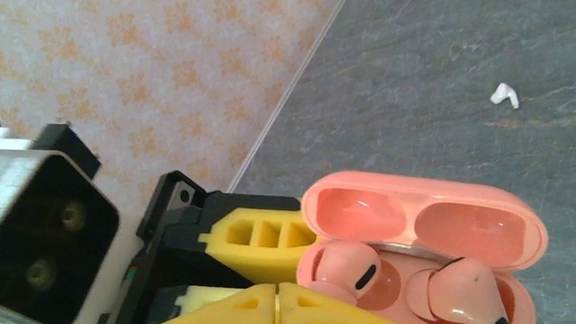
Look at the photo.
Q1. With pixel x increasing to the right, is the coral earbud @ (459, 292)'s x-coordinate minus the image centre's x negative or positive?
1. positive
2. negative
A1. 1. positive

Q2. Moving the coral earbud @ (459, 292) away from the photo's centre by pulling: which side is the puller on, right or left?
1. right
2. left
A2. 1. right

